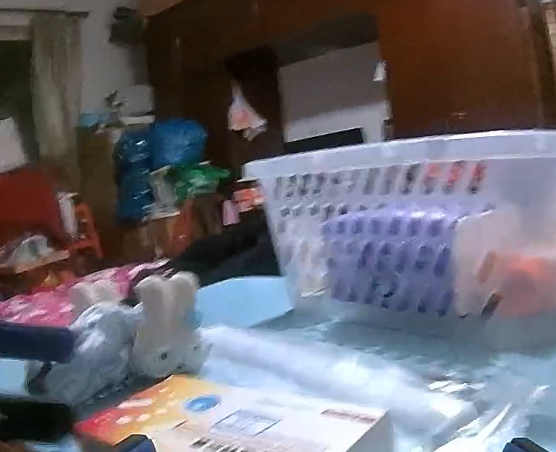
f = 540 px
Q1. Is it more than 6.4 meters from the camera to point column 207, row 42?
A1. No

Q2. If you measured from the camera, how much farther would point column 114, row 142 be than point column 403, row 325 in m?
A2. 3.38 meters

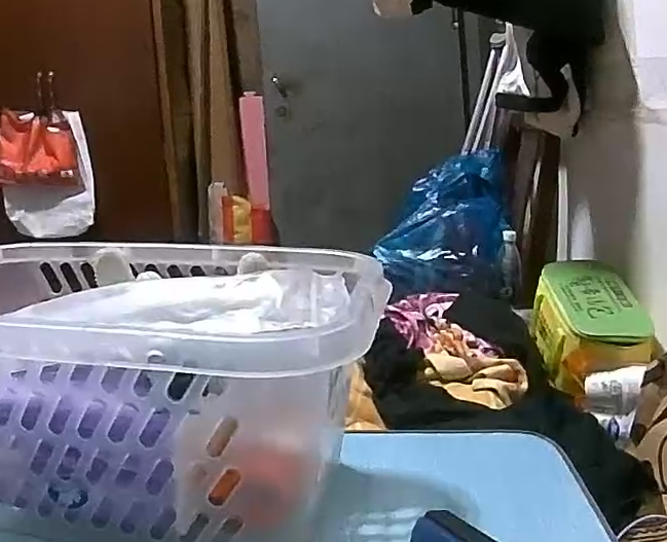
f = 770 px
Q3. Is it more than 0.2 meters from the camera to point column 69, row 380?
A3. Yes

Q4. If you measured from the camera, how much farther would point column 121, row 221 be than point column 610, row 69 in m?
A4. 1.20 meters

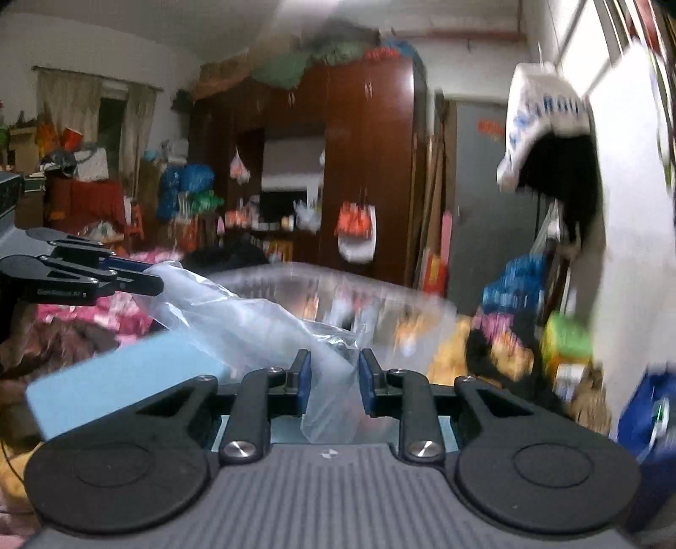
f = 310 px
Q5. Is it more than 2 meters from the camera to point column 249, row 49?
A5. Yes

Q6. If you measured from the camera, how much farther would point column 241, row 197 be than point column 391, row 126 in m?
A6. 1.02 meters

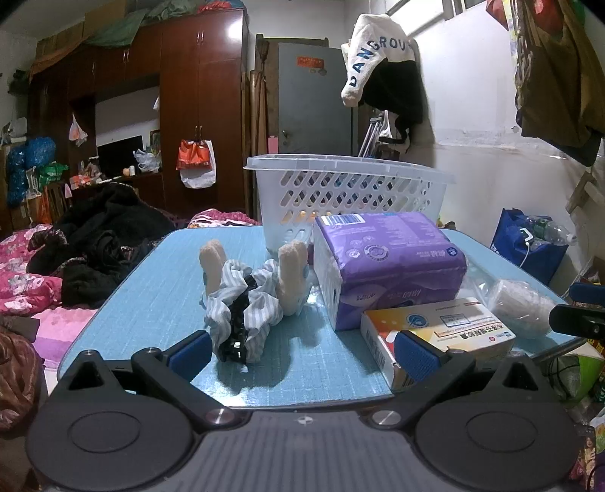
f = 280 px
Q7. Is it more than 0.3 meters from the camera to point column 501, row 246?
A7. Yes

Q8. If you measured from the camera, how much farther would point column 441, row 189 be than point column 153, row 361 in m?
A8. 0.26 meters

